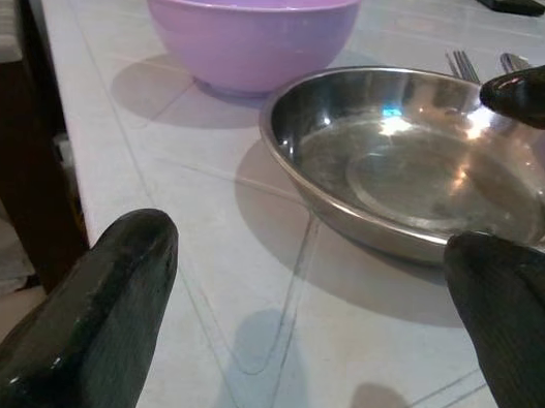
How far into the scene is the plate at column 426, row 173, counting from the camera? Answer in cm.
22.3
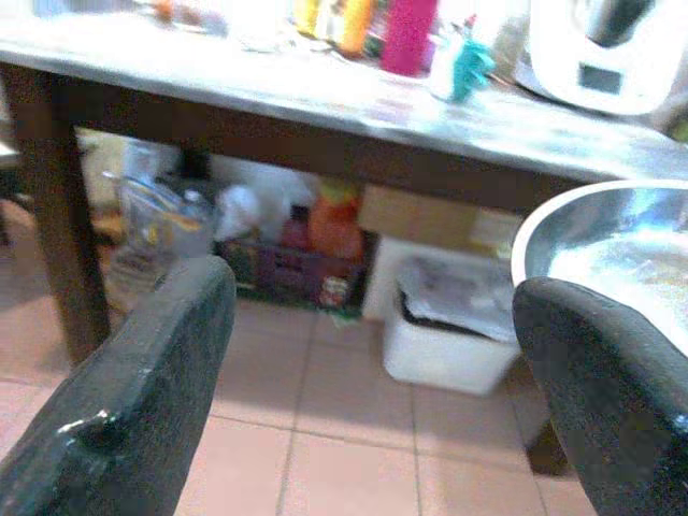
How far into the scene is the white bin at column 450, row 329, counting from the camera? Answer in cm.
99.0
